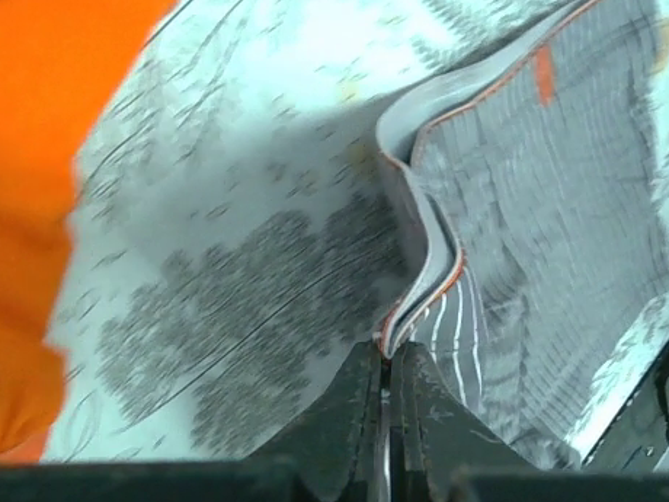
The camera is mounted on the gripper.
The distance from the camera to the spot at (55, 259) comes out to 16 centimetres.
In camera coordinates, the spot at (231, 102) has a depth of 21 centimetres.
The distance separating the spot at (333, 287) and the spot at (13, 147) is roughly 13 centimetres.
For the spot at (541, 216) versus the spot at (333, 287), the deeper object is the spot at (541, 216).
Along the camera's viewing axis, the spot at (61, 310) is 19 centimetres out.
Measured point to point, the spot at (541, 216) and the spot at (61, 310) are 23 centimetres apart.
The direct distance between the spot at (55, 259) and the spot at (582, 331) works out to 31 centimetres.
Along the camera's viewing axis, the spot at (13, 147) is 15 centimetres out.
